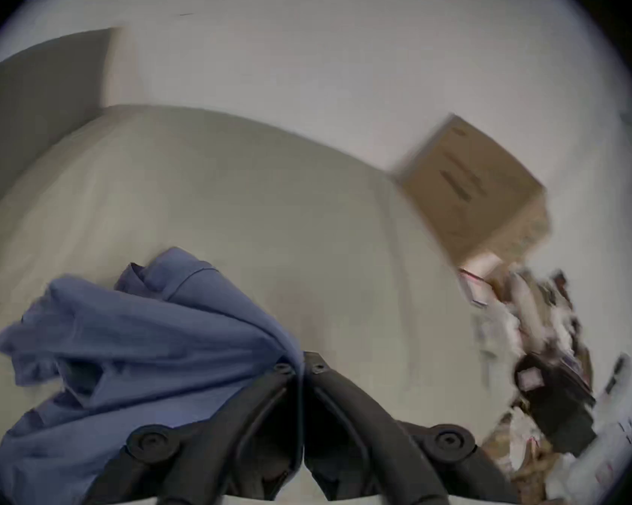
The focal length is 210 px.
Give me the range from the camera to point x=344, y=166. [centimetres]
79.0 centimetres
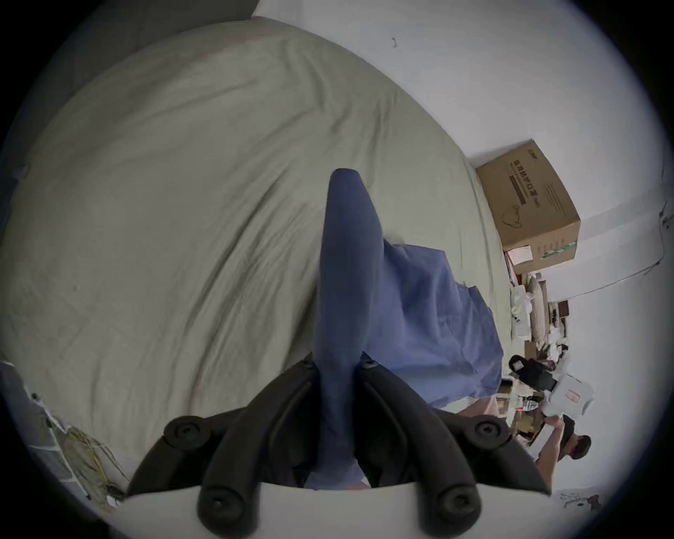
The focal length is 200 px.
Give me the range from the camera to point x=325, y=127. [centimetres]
23.7 centimetres
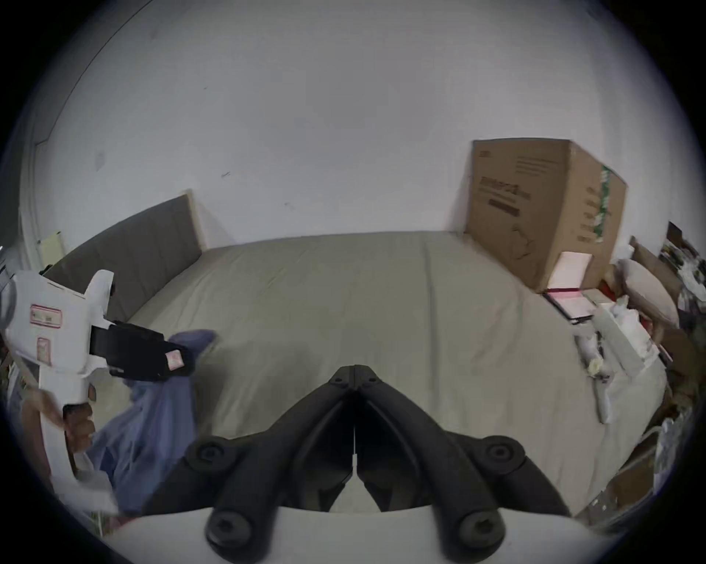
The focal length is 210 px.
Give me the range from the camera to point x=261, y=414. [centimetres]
28.1 centimetres
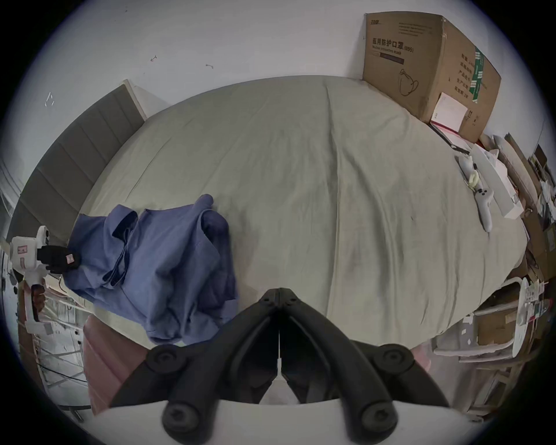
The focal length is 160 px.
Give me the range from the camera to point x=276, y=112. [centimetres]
40.1 centimetres
